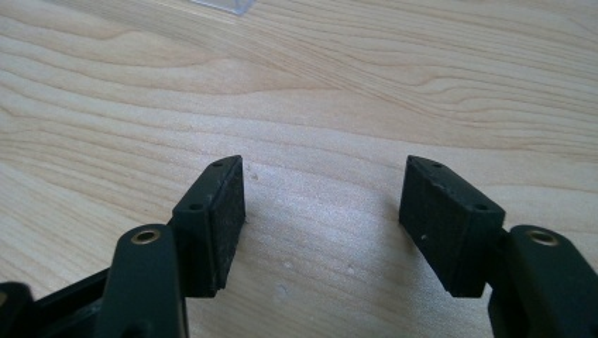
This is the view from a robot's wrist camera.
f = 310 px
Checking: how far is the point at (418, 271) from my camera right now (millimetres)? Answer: About 101 millimetres
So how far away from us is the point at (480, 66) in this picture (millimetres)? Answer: About 146 millimetres
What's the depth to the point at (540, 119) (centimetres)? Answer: About 13.2 centimetres
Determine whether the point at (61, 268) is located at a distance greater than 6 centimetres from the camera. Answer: Yes
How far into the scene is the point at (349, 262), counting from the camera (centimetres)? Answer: About 10.2 centimetres
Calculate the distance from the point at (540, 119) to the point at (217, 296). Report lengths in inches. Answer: About 5.9 inches
